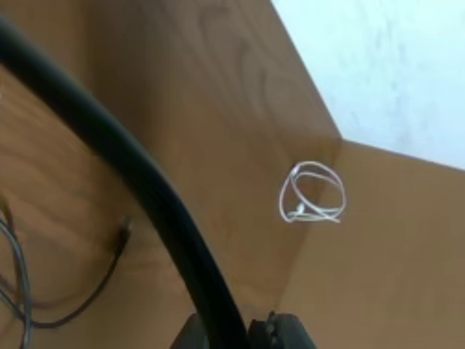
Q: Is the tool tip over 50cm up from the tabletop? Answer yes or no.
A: No.
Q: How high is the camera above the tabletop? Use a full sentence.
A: The camera is 33.0cm above the tabletop.
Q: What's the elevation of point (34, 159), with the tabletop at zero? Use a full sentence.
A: Point (34, 159) is 0.0cm above the tabletop.
